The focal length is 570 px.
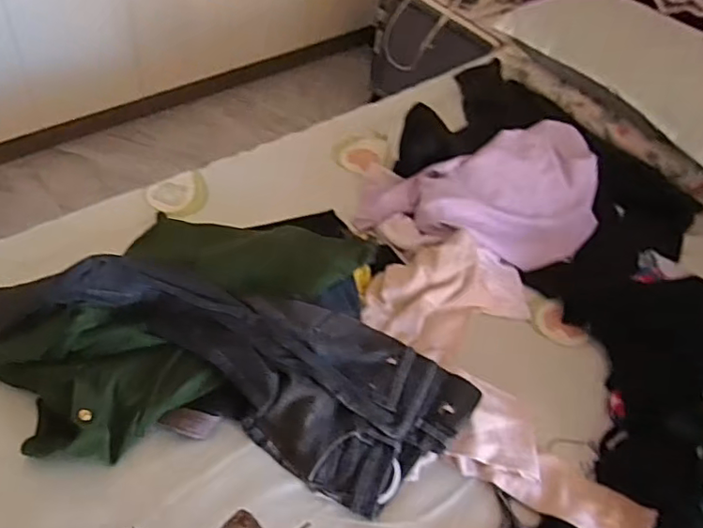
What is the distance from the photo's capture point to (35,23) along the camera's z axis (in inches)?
73.10

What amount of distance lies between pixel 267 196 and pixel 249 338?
484 millimetres

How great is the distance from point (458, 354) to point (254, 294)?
1.401ft

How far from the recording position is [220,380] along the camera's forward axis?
90.3cm

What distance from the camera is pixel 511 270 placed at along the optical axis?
1269 millimetres

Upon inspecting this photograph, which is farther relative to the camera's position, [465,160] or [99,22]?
[99,22]

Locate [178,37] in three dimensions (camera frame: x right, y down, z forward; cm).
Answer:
(-68.7, -86.7, 228.3)

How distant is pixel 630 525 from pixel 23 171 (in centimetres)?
213.8

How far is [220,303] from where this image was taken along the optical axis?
930mm

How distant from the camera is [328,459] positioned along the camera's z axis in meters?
0.86

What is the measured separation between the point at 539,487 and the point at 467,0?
1815 mm

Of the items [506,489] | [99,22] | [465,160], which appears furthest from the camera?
[99,22]

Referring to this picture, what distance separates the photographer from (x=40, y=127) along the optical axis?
2044 millimetres

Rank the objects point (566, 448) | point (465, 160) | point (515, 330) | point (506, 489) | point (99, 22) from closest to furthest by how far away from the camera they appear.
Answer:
1. point (506, 489)
2. point (566, 448)
3. point (515, 330)
4. point (465, 160)
5. point (99, 22)

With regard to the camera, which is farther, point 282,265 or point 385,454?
point 282,265

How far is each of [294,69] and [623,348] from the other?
6.986 feet

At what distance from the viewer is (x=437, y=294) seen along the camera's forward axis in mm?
1121

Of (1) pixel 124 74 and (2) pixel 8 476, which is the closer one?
(2) pixel 8 476

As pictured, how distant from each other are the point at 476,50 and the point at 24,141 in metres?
1.63

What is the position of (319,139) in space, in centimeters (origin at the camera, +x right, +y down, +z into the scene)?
(-9.2, -30.7, 150.5)

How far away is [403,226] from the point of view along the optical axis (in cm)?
129.8

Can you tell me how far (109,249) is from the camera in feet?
3.56

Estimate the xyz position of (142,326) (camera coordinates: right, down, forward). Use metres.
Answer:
(-0.369, 0.111, 0.949)
